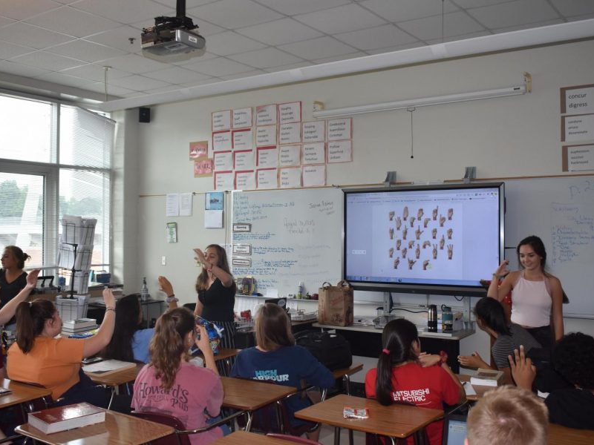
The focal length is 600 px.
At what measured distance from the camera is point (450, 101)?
539cm

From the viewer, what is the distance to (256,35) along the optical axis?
5.15 m

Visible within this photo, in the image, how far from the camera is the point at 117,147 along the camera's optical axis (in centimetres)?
770

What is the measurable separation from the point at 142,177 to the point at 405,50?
4.46 m

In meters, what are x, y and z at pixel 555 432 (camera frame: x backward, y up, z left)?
(-2.42, -0.84, -1.03)

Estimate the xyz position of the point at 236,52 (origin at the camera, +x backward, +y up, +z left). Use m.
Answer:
(-5.63, 1.59, 0.57)

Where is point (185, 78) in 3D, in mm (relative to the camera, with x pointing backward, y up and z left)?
(-6569, 1578, 1222)

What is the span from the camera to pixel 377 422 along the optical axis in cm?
260

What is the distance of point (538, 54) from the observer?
16.6 ft

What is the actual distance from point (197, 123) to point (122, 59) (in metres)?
1.45

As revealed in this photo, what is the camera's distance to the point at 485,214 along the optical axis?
5.06 m

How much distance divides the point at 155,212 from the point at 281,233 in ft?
6.59

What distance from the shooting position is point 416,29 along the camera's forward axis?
4991 mm

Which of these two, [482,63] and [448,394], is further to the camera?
[482,63]

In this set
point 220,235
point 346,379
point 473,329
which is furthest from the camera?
point 220,235

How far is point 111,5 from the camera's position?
4491mm

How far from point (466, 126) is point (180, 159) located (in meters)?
3.54

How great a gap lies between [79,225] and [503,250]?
157 inches

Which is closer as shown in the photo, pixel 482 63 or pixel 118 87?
pixel 482 63

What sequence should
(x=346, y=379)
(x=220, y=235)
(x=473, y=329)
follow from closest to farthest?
1. (x=346, y=379)
2. (x=473, y=329)
3. (x=220, y=235)

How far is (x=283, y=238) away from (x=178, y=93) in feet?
6.02

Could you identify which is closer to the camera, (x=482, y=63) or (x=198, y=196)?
(x=482, y=63)

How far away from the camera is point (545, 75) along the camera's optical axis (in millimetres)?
5040
